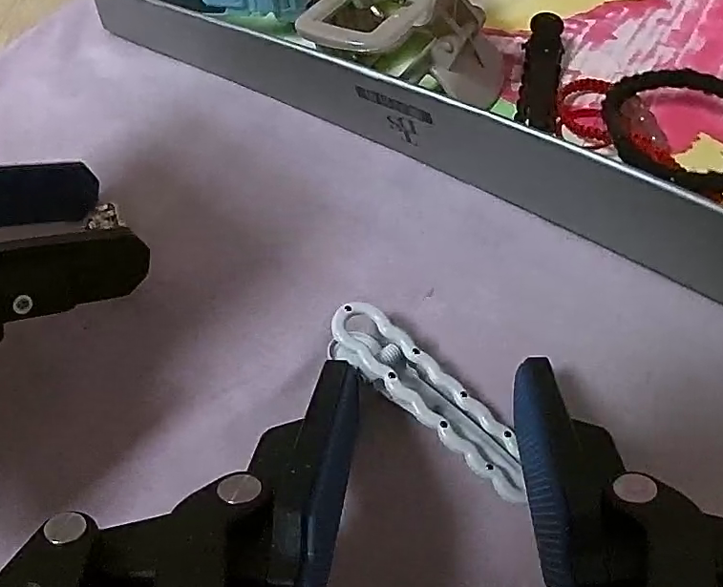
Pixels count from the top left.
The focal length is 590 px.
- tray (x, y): column 616, row 206
